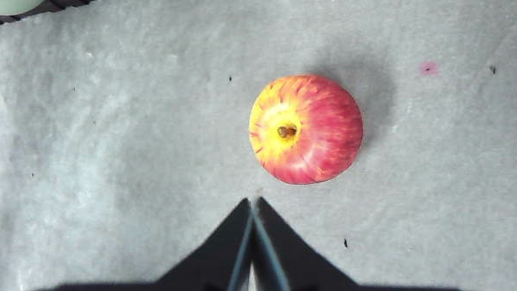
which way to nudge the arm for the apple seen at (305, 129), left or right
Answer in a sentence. Relative to the end effector, the apple seen at (305, 129) falls on the right.
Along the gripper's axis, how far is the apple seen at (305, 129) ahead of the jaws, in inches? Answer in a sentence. The forward offset of the apple seen at (305, 129) from the gripper's fingertips along the approach axis is 4.2 inches.
